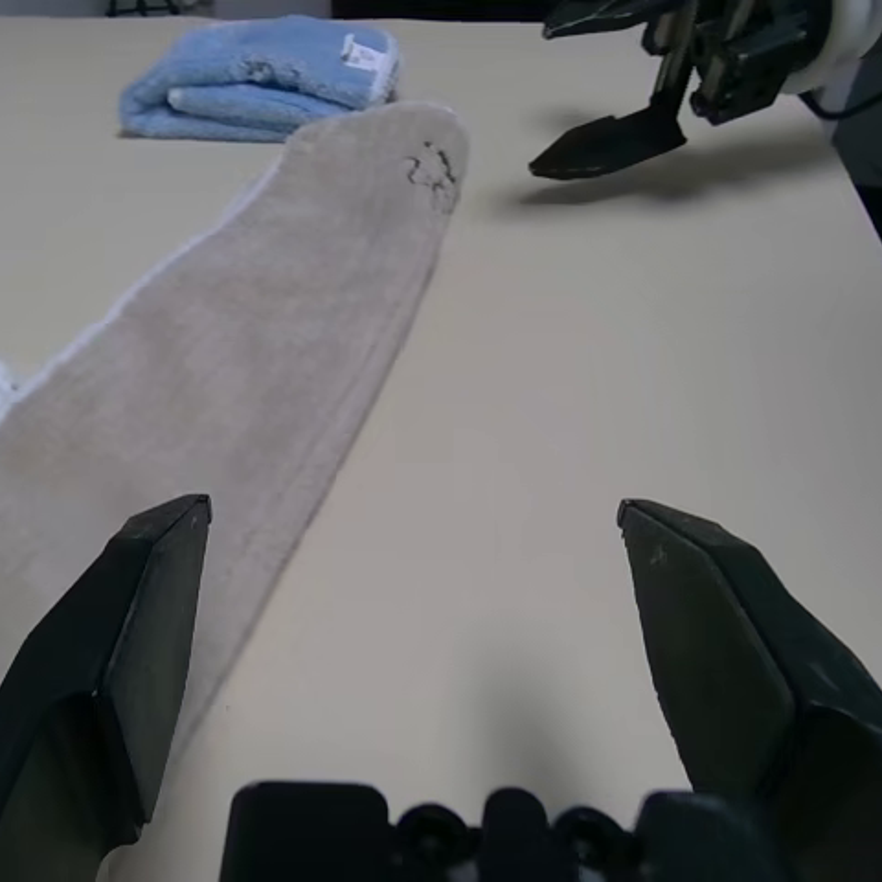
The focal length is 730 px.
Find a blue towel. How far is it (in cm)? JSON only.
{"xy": [236, 81], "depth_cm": 47.7}
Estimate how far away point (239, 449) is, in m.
0.232
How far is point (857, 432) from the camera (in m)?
0.242
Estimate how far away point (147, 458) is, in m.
0.228
